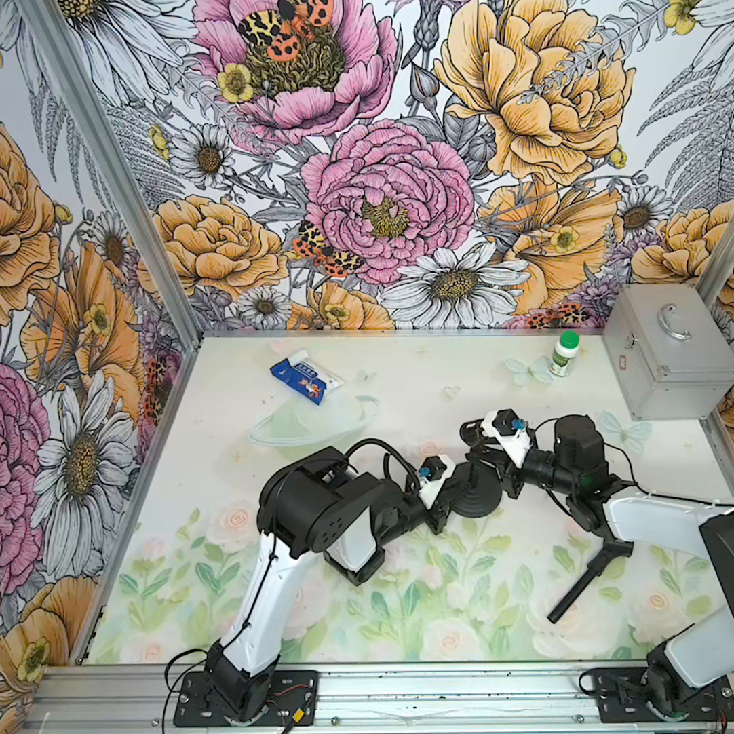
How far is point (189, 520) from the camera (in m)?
0.937
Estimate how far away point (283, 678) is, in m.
0.767
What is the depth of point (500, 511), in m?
0.950
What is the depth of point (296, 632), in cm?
81.5
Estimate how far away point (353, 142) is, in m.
0.924
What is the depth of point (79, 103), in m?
0.836
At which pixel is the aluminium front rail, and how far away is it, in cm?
(355, 693), 77.4 cm
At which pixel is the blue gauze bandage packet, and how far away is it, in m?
(314, 382), 1.098 m
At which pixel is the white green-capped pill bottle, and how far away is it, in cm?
(566, 347), 109.1 cm
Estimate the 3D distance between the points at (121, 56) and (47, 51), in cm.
9.9
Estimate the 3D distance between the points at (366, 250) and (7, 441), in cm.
69.7
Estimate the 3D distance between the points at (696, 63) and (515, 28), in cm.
30.5
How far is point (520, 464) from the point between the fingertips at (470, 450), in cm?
10.8
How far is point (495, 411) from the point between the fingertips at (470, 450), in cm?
12.7
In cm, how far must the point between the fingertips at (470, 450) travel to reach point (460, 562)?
19.5
